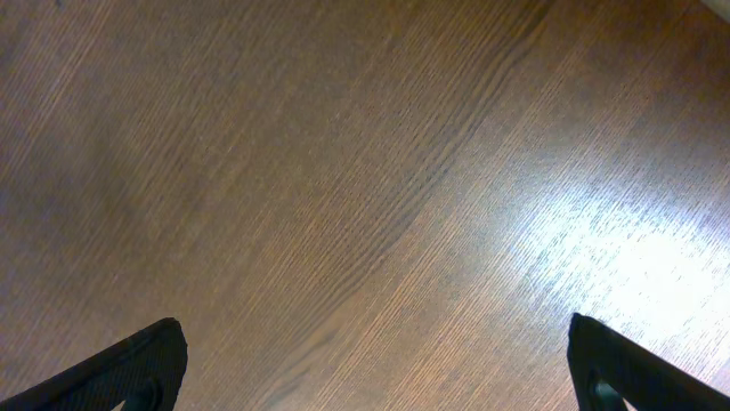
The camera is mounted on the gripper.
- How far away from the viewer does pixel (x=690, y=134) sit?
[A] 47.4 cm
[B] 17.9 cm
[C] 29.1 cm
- C
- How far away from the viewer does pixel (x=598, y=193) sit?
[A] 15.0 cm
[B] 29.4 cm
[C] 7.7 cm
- B
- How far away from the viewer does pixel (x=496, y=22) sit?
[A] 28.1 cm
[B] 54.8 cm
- A
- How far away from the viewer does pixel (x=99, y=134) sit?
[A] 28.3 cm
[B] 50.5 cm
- A
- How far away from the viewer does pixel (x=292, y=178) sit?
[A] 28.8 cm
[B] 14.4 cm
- A
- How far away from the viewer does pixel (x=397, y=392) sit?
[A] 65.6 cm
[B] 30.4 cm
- B
